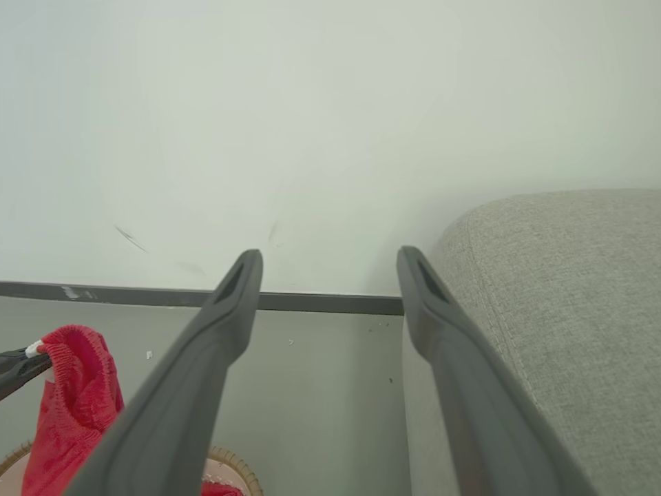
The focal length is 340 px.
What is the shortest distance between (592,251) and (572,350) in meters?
0.08

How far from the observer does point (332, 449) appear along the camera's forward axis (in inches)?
17.72

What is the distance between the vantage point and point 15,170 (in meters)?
0.48

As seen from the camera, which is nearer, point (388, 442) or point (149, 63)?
point (149, 63)

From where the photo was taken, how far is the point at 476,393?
66mm

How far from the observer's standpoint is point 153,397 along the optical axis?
0.204 feet

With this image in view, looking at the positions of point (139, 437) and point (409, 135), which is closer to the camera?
point (139, 437)

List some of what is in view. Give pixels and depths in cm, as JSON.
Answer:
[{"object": "lifted red garment", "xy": [76, 393], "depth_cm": 24.1}]

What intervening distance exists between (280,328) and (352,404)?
0.18m

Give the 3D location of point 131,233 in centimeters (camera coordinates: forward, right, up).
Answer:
(54.3, -32.8, 2.4)

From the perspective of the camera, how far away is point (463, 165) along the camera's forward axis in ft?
1.36

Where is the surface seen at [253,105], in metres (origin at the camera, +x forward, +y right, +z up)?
(0.389, -0.089, 0.166)

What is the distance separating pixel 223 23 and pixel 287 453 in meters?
0.52

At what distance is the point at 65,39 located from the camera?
35.8cm

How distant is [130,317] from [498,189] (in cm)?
65.6

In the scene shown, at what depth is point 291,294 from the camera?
59.9cm

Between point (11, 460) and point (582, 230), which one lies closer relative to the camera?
point (582, 230)

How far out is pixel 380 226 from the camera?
0.49m
